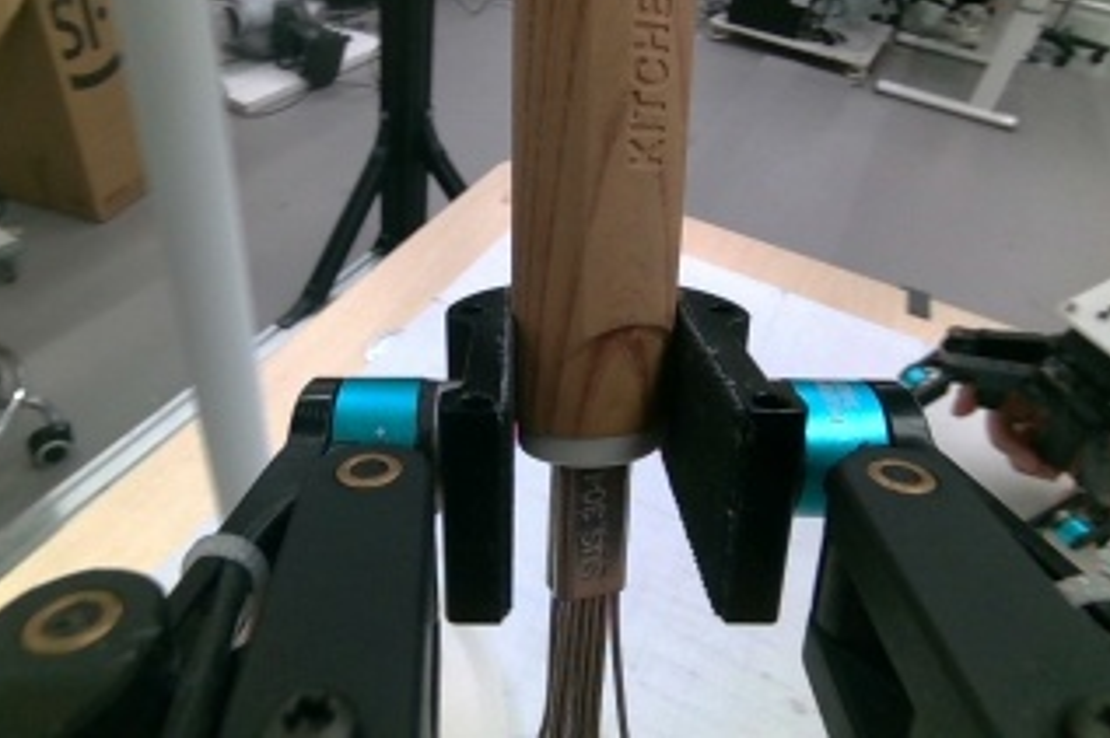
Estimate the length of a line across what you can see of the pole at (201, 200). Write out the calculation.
Real size ≈ 1.9 cm
Opposite edges: (154, 209), (237, 195)
Size in pixels = √((237 - 154)² + (209 - 195)²) = 84 px
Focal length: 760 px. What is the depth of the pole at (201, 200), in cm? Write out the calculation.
Distance from the camera = focal length · real size / size in pixels = 760 · 1.9 / 84 = 17.2 cm
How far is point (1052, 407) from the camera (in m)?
0.451
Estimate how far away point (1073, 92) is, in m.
3.093
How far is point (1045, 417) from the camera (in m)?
0.459
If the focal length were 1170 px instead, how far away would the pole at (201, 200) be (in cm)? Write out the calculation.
Distance from the camera = focal length · real size / size in pixels = 1170 · 1.9 / 84 = 26.5 cm
